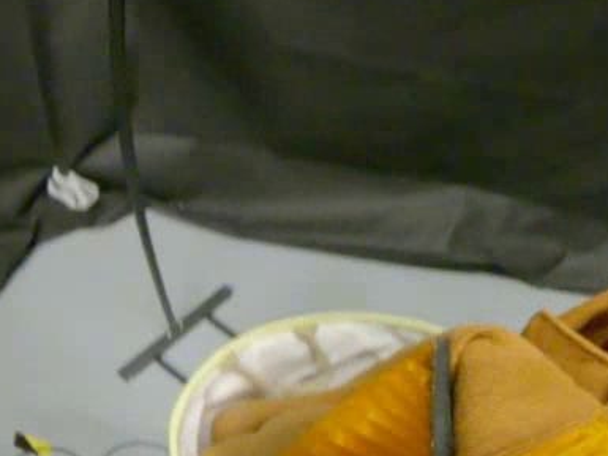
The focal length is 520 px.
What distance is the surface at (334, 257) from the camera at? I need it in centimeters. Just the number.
112.9
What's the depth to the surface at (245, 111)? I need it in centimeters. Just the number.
92.2
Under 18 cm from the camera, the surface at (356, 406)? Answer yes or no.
Yes.
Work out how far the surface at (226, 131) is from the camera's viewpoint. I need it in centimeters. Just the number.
98.3
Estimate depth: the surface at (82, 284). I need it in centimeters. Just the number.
102.5
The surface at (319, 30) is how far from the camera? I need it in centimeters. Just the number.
74.3
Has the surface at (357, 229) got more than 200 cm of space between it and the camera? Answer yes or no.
No.
